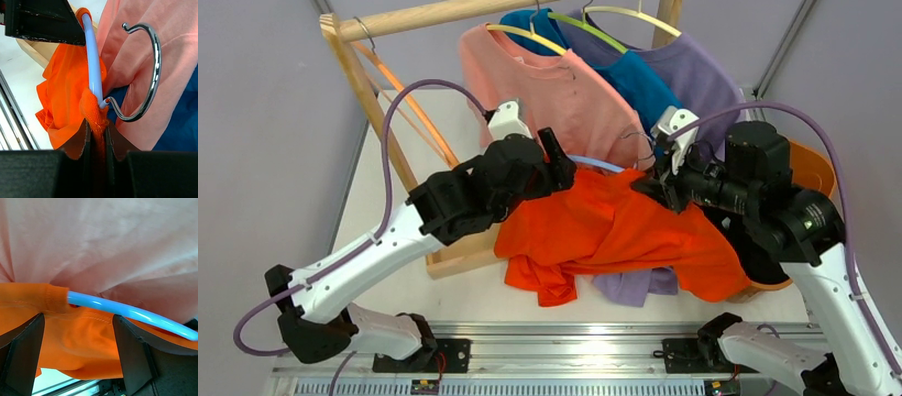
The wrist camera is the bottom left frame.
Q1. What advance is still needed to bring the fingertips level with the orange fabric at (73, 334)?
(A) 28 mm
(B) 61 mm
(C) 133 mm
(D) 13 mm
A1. (D) 13 mm

